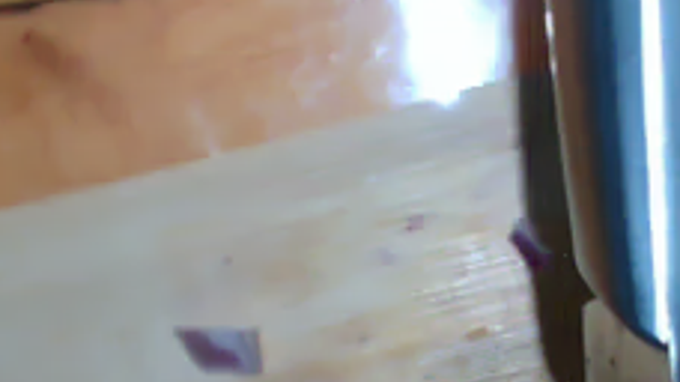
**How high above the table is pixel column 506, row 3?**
0.0 cm

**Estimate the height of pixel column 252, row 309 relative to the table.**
1.7 cm

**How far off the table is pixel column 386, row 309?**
1.8 cm

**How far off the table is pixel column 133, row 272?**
1.7 cm

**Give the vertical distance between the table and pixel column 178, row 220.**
1.7 cm

